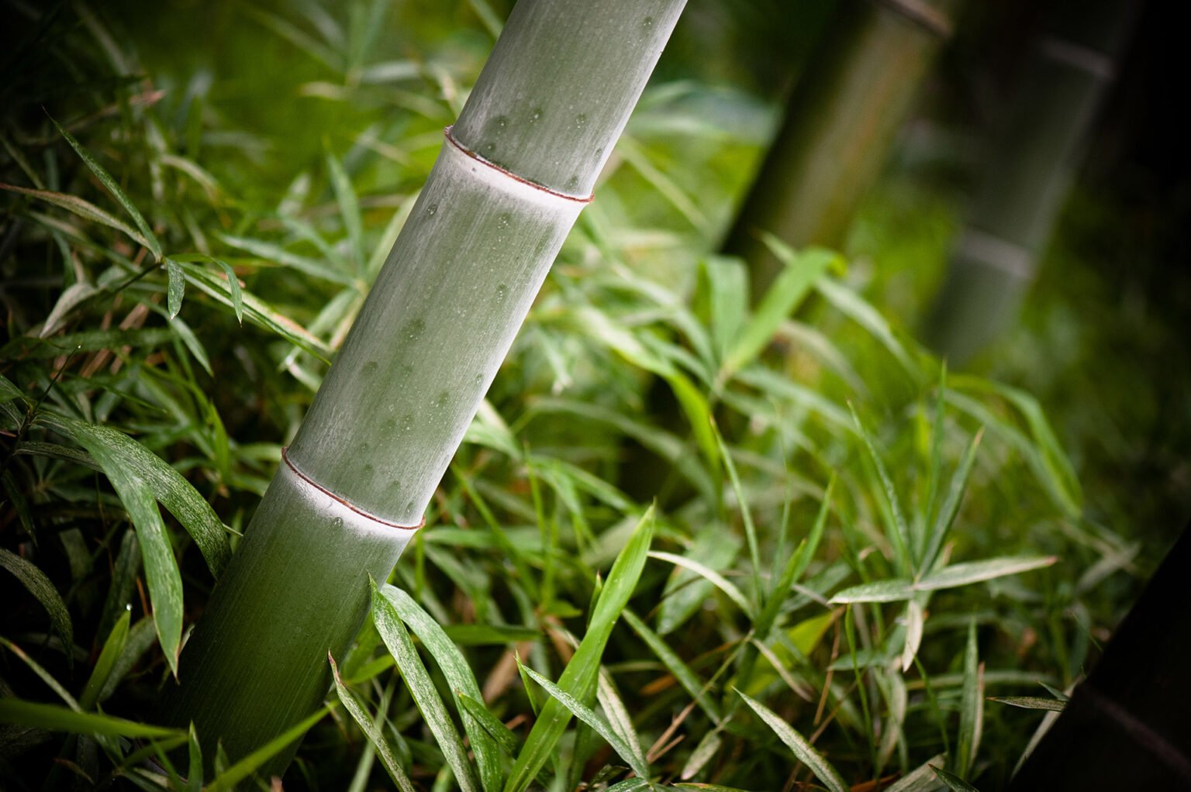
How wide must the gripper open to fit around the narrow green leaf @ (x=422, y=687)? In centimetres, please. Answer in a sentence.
The real-world width of the narrow green leaf @ (x=422, y=687) is close to 1.4 centimeters.
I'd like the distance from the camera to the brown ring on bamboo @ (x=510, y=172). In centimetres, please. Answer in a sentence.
The brown ring on bamboo @ (x=510, y=172) sits 50.2 centimeters from the camera.
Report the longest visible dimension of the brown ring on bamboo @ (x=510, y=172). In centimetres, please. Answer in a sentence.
Physically, the brown ring on bamboo @ (x=510, y=172) is about 8.8 centimeters in length.
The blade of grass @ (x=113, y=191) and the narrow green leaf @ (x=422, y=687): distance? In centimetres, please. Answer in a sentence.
Between the blade of grass @ (x=113, y=191) and the narrow green leaf @ (x=422, y=687), the distance is 35.0 centimeters.
